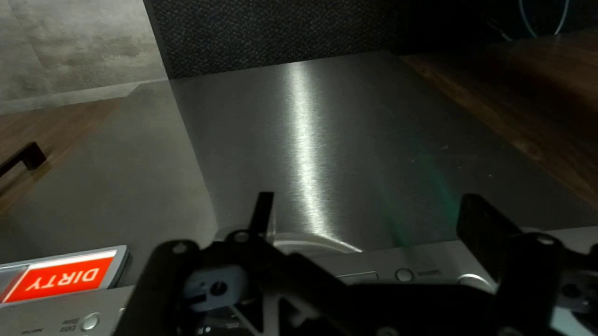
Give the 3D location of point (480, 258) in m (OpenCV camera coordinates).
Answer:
(0.074, 0.037, 0.143)

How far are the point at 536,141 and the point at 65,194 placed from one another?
571 millimetres

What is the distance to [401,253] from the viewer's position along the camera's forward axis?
25.2cm

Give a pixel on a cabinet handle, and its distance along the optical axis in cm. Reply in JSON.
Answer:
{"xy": [32, 156], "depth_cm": 53.2}

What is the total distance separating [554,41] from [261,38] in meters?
0.679

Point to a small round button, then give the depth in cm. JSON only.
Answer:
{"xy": [404, 275], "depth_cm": 23.7}

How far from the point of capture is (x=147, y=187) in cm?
40.0

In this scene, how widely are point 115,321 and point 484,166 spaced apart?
0.360 metres

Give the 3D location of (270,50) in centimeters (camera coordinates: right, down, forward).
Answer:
(-7.7, -30.0, 86.7)

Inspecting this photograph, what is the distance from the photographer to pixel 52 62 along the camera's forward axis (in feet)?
2.793

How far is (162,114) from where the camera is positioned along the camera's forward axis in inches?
24.00

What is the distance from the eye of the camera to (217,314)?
22.7 cm

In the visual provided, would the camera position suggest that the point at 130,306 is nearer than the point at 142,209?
Yes

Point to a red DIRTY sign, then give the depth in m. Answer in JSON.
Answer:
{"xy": [61, 280], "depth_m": 0.282}

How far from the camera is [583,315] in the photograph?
114 millimetres

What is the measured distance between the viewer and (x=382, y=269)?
24.1 centimetres

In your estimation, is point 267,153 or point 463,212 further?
point 267,153

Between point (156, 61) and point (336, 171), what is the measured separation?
2.271ft

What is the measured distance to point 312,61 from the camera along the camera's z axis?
2.585 ft

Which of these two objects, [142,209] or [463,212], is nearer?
[463,212]
